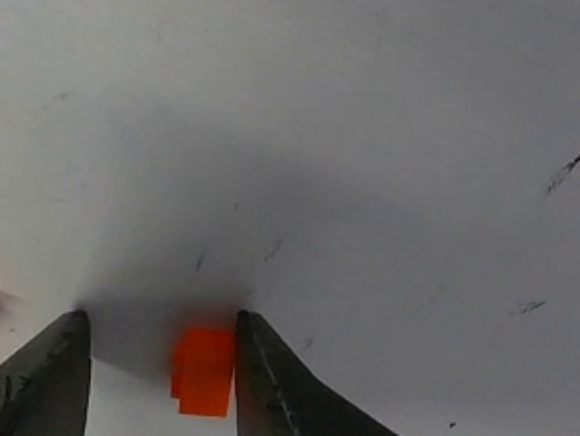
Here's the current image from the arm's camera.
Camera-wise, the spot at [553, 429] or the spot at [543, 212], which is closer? The spot at [543, 212].
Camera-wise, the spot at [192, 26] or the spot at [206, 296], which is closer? The spot at [192, 26].
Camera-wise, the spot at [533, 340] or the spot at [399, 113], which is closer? The spot at [399, 113].
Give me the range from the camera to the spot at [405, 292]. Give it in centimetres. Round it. 15cm.
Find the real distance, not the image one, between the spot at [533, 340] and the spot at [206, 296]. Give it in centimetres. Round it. 7cm.
